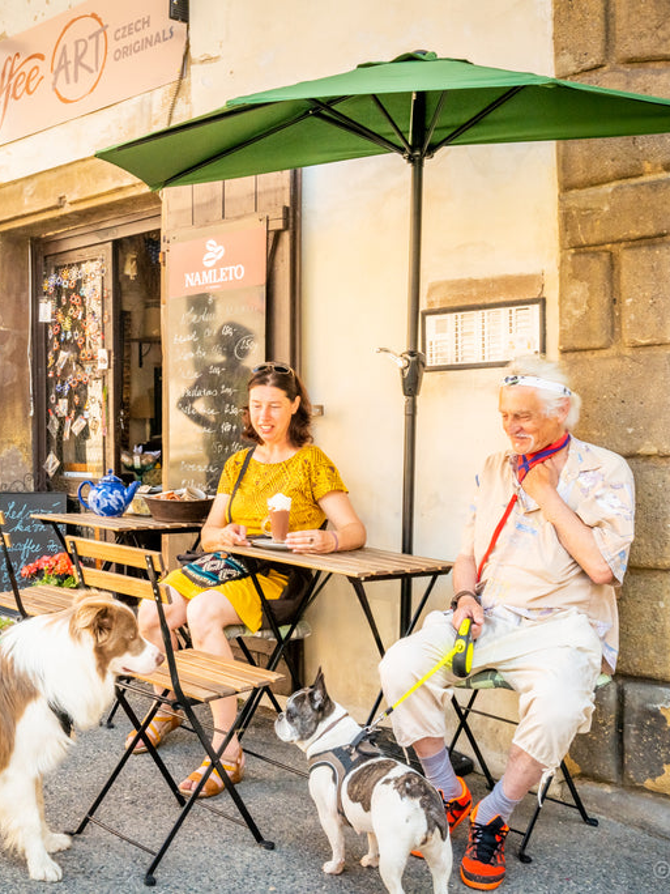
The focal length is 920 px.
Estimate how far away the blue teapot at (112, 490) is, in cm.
485.9
